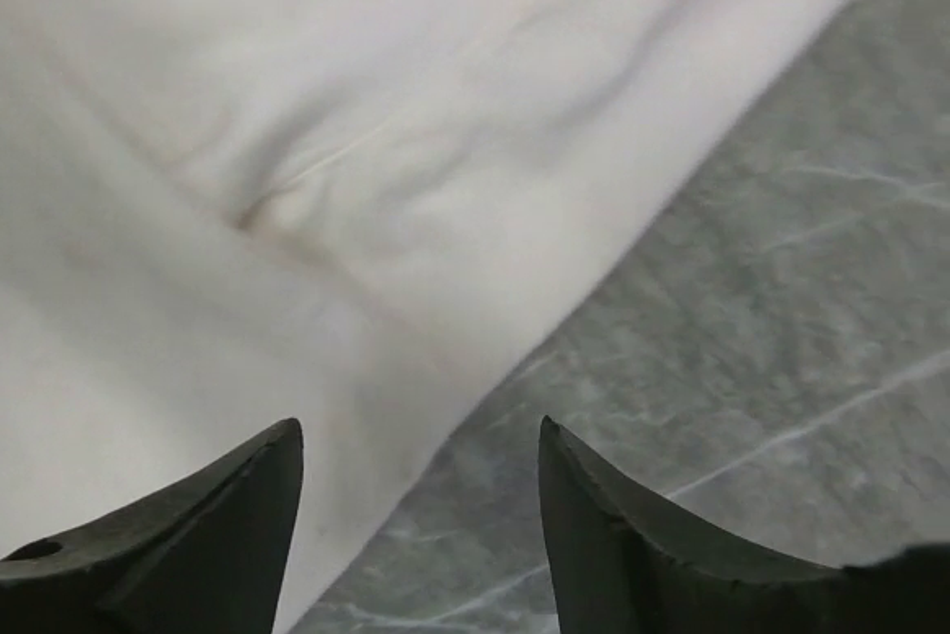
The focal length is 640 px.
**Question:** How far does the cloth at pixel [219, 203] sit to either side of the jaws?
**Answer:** To be in line with the cloth, the fingertips should slide 6.0 cm left.

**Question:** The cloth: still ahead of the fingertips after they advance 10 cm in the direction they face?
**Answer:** Nope

